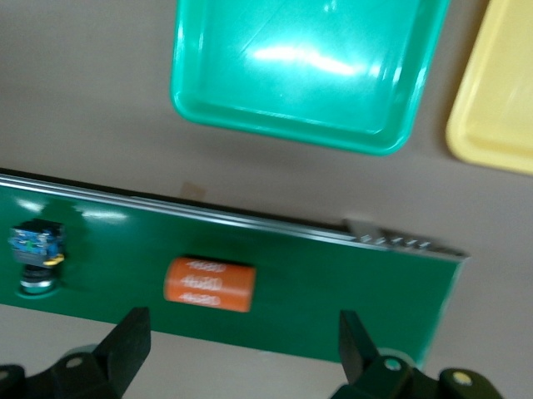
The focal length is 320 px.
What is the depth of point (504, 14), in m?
0.310
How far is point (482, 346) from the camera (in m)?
0.426
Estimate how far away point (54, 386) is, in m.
0.097
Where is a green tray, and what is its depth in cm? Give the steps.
Pixel: (321, 72)
Edge pixels: (171, 77), (425, 77)
Span in pixels = 425 − 171 = 254 px
Actual span ≈ 25.2 cm
Distance = focal length × actual span ÷ span in pixels = 320 × 25.2 ÷ 254 = 31.7 cm
